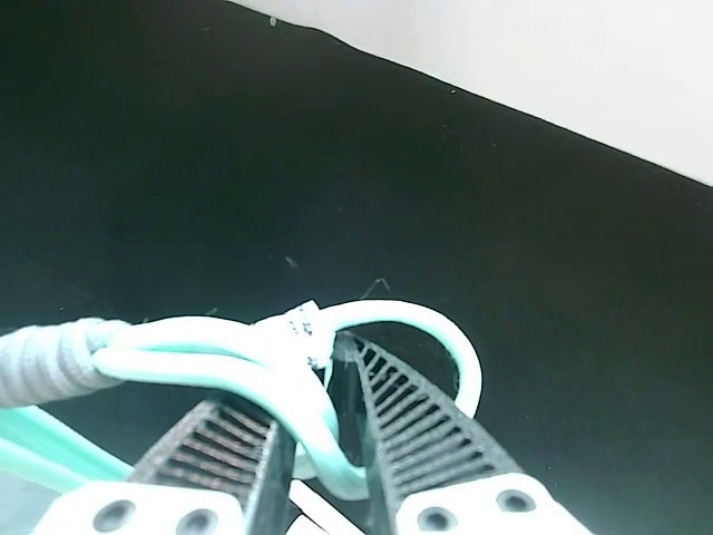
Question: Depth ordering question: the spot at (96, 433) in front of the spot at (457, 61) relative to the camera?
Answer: Yes

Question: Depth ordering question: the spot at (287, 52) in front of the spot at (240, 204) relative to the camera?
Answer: No

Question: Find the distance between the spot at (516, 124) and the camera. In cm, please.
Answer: 42.4 cm

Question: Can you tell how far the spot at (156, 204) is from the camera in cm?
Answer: 41.0 cm

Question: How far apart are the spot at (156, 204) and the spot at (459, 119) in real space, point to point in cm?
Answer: 26.1 cm

